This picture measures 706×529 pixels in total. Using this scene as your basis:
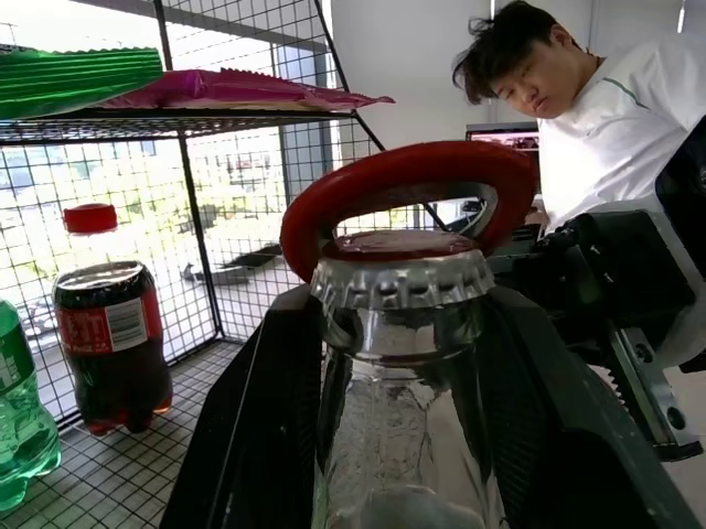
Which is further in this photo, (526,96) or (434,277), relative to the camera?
(526,96)

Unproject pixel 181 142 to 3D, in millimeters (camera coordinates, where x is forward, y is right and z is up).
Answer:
(401, -160, 111)

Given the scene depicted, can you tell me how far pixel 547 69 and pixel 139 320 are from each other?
3.150 ft

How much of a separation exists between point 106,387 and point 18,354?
0.200 ft

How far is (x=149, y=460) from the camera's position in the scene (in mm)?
282

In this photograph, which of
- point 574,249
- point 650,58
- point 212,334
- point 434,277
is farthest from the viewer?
point 650,58

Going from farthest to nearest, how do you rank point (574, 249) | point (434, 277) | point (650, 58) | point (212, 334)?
point (650, 58)
point (212, 334)
point (574, 249)
point (434, 277)

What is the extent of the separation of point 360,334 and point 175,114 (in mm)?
150

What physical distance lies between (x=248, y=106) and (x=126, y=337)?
7.25 inches

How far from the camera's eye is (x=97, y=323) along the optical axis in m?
0.27

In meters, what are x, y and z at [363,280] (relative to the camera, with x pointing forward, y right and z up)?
(0.072, 0.001, -0.003)

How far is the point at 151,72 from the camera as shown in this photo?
5.41 inches

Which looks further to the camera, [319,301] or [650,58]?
[650,58]

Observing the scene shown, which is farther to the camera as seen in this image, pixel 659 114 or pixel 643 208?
pixel 659 114

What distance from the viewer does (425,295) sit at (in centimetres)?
7.0

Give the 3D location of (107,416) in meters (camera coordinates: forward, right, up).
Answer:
(0.297, -0.171, -0.107)

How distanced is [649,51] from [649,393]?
3.396 ft

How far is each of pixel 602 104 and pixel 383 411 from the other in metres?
1.06

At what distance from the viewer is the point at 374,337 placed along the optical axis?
0.243ft

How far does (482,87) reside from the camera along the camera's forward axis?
0.95 m

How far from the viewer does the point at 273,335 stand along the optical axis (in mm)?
75

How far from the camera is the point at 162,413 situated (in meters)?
0.33

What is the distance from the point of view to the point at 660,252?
0.455 ft
